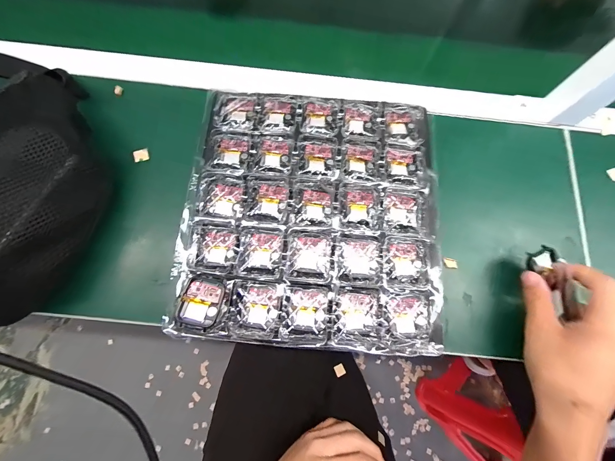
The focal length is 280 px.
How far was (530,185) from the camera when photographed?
36.3 centimetres

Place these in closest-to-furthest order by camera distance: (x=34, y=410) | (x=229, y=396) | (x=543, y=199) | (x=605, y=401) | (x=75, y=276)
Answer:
1. (x=605, y=401)
2. (x=75, y=276)
3. (x=543, y=199)
4. (x=229, y=396)
5. (x=34, y=410)

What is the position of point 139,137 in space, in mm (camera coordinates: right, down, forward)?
(-214, -118, 352)

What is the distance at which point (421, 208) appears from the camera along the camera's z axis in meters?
0.302

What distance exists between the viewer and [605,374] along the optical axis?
229 mm

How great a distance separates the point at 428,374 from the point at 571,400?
80.4 centimetres

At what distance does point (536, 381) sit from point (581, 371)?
37 mm

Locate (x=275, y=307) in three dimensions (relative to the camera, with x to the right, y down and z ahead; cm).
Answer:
(-3.2, 7.6, 27.7)

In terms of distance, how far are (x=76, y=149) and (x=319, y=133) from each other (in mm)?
252

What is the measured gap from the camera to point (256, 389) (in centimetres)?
40.8

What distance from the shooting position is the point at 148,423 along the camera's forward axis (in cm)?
84.7

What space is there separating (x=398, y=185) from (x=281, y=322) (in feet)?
0.623

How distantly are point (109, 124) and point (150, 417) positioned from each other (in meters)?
0.911

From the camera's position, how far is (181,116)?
16.20 inches

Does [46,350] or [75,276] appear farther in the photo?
[46,350]

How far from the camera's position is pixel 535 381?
260 millimetres

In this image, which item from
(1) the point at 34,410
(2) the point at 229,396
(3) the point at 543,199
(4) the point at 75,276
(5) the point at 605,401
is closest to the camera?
(5) the point at 605,401

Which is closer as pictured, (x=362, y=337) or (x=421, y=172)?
(x=362, y=337)

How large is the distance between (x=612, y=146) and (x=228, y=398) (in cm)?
63.3

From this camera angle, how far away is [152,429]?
2.765ft

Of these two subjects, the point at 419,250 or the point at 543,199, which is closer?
the point at 419,250

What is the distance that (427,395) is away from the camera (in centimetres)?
91.5

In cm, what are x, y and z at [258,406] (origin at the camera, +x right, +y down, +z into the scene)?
(-7.1, 25.5, 40.1)
